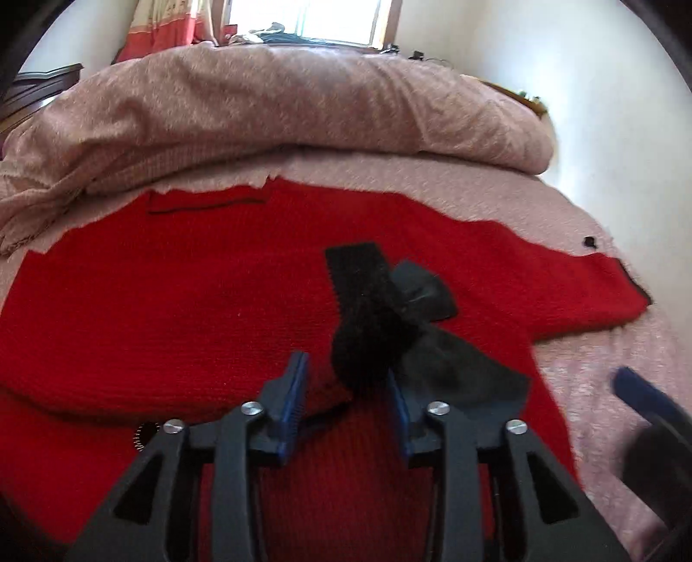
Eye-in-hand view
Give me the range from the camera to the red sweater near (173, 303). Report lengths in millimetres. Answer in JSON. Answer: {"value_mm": 133}
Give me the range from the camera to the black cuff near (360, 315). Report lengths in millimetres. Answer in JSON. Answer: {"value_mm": 108}
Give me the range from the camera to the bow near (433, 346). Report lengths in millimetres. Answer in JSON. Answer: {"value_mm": 131}
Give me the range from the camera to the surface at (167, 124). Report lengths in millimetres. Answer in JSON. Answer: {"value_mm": 204}
